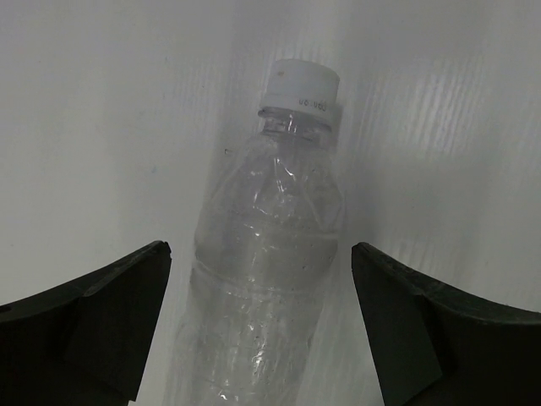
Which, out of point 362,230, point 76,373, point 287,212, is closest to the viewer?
point 76,373

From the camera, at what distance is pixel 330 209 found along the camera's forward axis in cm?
15.5

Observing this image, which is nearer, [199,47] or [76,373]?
[76,373]

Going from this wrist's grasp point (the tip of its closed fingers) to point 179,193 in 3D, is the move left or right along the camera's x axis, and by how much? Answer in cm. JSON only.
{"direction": "left", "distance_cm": 4.5}

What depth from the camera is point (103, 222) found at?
7.44 inches

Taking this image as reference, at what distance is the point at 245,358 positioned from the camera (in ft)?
0.474

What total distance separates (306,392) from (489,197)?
14.0 centimetres

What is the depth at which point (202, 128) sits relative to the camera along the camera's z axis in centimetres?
17.4

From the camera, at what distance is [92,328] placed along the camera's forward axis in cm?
8.5

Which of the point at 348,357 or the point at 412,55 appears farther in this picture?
the point at 348,357

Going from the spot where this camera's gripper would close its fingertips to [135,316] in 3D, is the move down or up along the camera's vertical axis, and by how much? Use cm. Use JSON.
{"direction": "down", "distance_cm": 2.1}

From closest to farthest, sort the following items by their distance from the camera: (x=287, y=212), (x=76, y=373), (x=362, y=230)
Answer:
(x=76, y=373)
(x=287, y=212)
(x=362, y=230)

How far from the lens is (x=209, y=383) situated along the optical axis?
0.493 feet

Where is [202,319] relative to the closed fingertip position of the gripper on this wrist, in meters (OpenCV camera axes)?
(-0.026, 0.035, 0.001)

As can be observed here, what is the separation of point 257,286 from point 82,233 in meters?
0.118

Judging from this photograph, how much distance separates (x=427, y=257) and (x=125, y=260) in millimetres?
139

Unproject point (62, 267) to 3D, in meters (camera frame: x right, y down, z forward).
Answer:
(-0.126, 0.036, 0.196)

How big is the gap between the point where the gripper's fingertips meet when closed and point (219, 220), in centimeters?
2.1

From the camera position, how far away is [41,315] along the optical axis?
67 mm

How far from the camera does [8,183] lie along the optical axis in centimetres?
19.5

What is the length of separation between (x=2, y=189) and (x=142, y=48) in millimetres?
121

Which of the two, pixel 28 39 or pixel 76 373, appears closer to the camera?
pixel 76 373

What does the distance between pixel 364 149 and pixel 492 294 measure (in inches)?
3.79

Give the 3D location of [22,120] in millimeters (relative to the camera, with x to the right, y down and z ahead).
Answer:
(-145, -50, 189)

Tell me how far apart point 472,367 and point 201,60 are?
0.169m

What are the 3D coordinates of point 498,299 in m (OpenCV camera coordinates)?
(0.112, 0.046, 0.163)

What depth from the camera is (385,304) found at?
0.341ft
